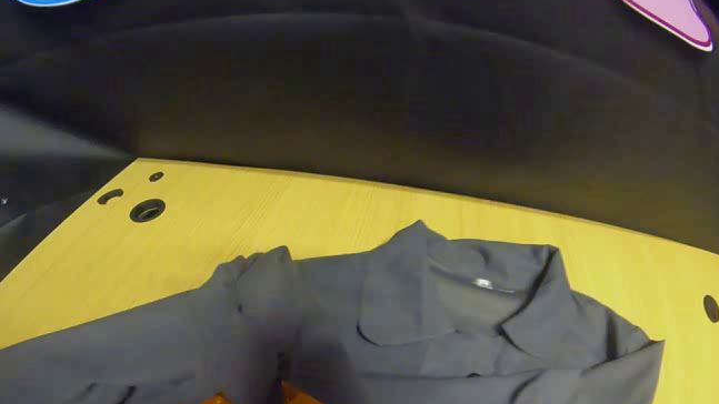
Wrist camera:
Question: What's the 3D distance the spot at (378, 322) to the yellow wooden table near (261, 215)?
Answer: Approximately 21.7cm.

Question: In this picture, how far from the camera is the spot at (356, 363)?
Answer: Approximately 25.8cm.

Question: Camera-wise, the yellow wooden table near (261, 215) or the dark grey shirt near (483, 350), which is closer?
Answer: The dark grey shirt.

